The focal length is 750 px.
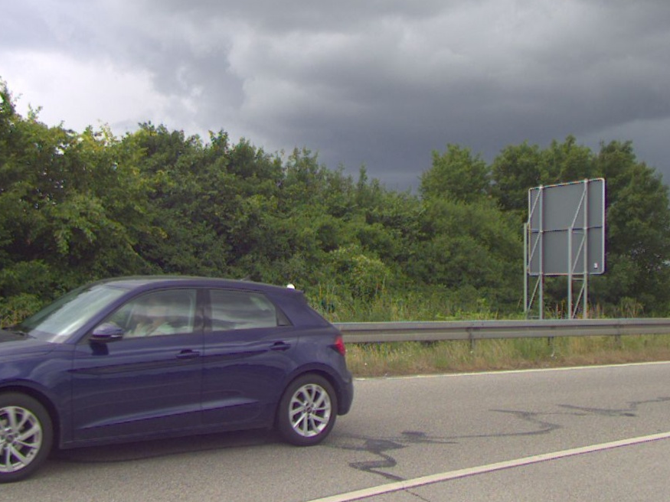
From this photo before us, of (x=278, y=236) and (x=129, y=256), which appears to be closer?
(x=129, y=256)

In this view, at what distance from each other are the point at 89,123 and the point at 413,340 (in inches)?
462

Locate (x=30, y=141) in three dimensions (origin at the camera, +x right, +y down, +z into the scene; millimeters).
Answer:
(-8279, -2883, 19743)

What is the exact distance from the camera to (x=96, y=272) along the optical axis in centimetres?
1780

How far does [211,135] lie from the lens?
84.9ft

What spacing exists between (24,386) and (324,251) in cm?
1807

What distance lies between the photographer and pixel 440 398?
29.4 ft

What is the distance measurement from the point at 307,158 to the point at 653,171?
14842mm

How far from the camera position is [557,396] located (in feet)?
31.2

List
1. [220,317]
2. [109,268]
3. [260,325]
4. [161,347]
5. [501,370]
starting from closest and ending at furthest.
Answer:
[161,347] → [220,317] → [260,325] → [501,370] → [109,268]

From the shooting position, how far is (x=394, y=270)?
2540 centimetres

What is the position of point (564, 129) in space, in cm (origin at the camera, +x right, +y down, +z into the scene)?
(1016, -523, 3559)

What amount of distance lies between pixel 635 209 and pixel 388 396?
29741 mm

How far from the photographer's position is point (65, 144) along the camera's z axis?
1701 cm

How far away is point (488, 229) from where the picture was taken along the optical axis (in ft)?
95.2

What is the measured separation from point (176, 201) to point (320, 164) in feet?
31.7

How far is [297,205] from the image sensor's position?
2616cm

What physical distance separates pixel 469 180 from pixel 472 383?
25.5m

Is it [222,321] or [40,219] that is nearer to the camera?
[222,321]

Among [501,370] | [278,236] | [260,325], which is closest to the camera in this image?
[260,325]

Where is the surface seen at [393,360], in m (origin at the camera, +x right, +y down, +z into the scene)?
(0.55, 1.02, 7.37)

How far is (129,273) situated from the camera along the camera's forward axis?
18.5 m

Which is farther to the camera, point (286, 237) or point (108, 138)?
point (286, 237)
